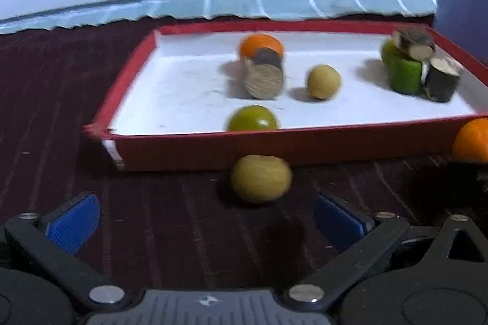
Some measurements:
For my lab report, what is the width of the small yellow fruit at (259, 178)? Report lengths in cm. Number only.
3.3
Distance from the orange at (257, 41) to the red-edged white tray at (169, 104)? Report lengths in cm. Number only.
9.8
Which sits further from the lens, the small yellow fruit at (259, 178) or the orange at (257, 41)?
orange
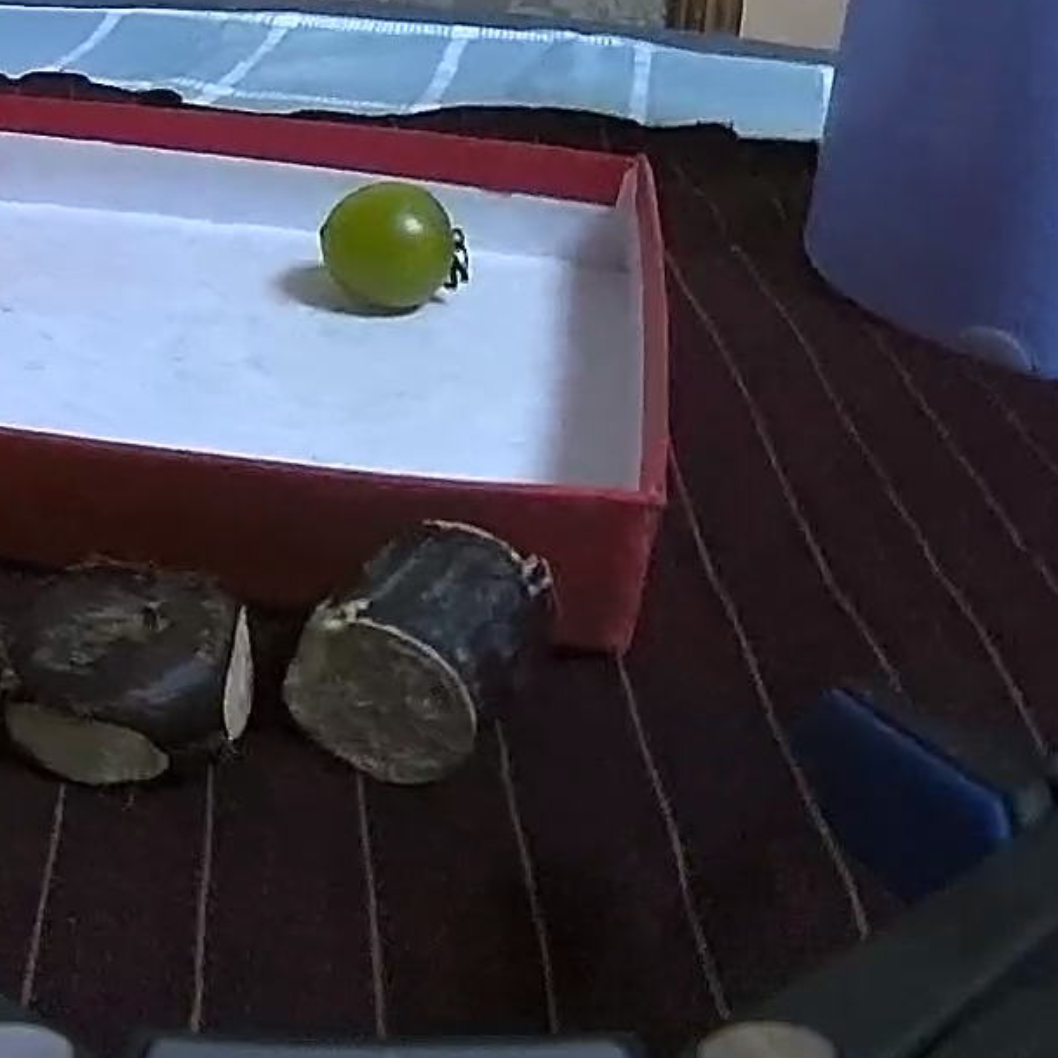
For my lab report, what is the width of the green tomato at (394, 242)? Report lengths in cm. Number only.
3.4
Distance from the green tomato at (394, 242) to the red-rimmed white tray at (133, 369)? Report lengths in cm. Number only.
7.5
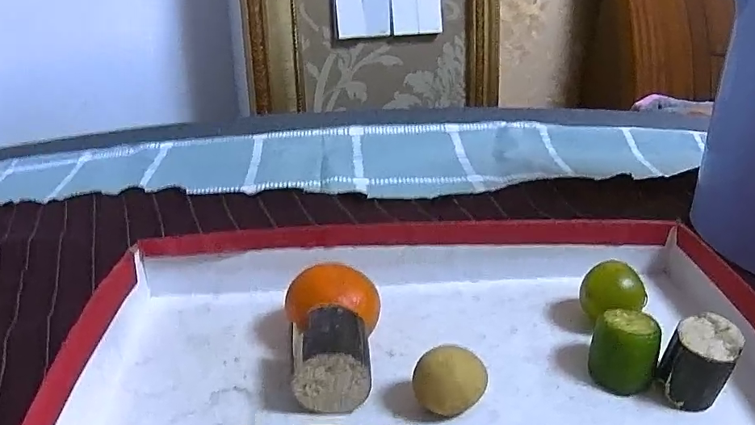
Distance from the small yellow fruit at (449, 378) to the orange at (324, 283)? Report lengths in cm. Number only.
7.4
